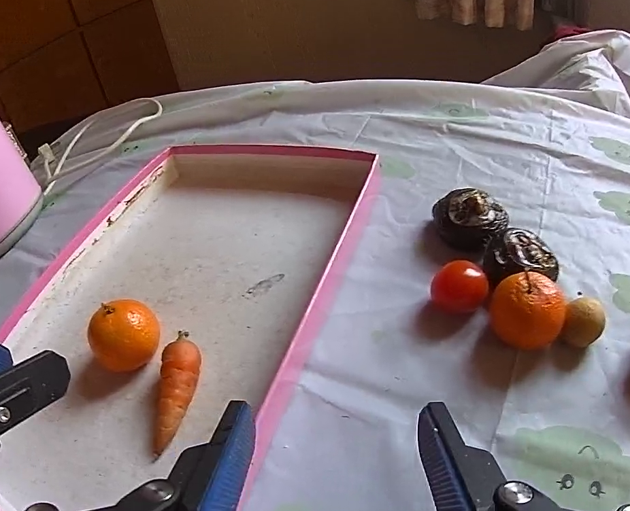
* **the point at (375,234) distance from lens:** 10.6 inches.
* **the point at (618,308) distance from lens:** 7.6 inches.
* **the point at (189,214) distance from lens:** 12.3 inches.
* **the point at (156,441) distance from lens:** 6.8 inches.
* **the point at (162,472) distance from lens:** 6.4 inches.
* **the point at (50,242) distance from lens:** 13.4 inches.
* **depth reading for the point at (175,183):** 13.9 inches.
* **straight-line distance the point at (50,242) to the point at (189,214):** 6.3 inches.
